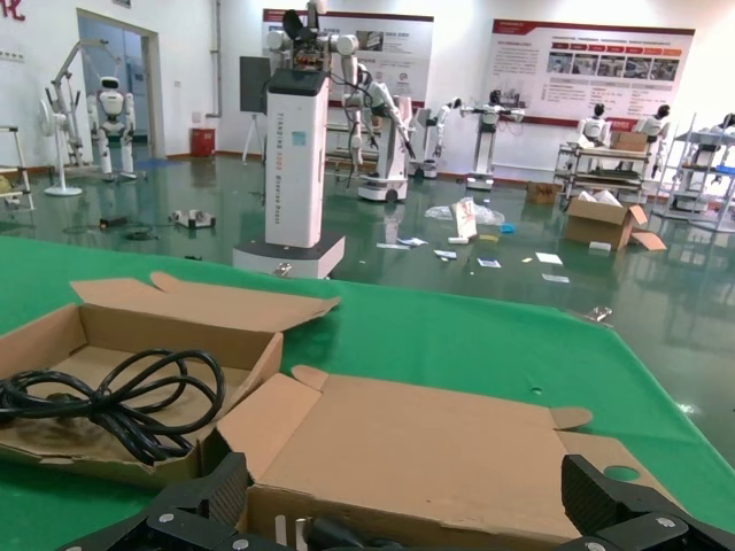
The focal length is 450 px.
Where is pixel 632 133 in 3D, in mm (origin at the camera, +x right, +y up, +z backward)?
(3427, 1890, -5825)

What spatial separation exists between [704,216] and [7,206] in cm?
774.3

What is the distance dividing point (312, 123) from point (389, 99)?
3.106 metres

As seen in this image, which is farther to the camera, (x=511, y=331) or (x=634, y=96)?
(x=634, y=96)

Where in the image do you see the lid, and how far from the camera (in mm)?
(425,460), 349 mm

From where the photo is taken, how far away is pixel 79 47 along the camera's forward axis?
5.054 meters

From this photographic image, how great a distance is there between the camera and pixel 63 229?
369.3 cm

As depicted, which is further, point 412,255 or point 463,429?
point 412,255

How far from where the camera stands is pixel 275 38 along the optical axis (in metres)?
2.586

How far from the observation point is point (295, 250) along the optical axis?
2.603 meters

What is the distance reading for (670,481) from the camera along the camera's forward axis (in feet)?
1.288

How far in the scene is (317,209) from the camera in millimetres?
2690

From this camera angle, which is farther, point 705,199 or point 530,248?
point 705,199

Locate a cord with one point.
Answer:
(116, 402)

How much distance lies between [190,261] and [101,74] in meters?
6.073

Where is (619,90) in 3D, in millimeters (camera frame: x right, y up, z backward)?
(3456, 2607, -6167)

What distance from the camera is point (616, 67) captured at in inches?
240.34

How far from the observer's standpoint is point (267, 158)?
8.258 ft

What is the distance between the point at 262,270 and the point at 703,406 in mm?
2205
